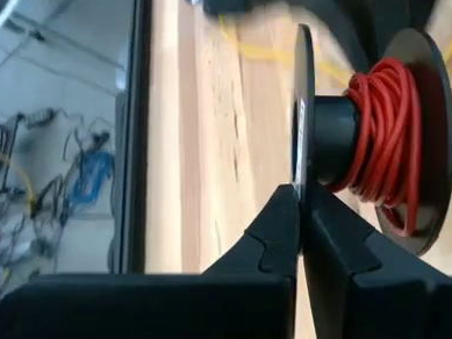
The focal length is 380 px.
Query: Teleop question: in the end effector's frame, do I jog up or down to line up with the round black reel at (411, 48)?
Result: up
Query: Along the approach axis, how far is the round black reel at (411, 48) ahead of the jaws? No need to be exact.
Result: 2 centimeters
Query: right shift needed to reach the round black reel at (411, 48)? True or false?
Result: true
